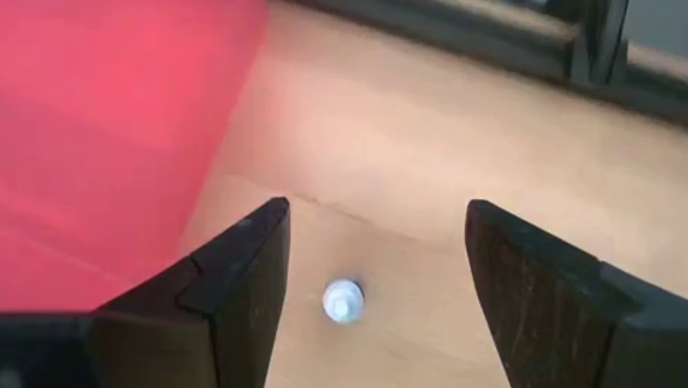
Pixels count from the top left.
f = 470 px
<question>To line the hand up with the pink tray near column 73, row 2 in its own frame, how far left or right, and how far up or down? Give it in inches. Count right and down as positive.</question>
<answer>[-6.6, -1.7]</answer>
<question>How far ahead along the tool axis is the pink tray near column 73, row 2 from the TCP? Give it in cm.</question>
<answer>19.3</answer>
